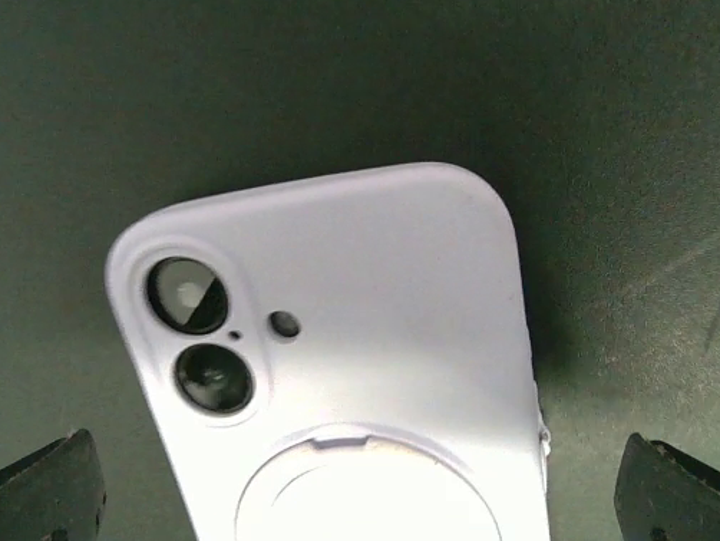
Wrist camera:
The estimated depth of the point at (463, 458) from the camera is 10.8 cm.
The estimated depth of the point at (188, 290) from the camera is 11.3 cm.
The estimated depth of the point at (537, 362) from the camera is 11.4 cm.
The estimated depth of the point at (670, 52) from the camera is 9.4 cm.
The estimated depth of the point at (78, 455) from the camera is 8.7 cm.
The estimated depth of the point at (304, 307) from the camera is 10.3 cm.
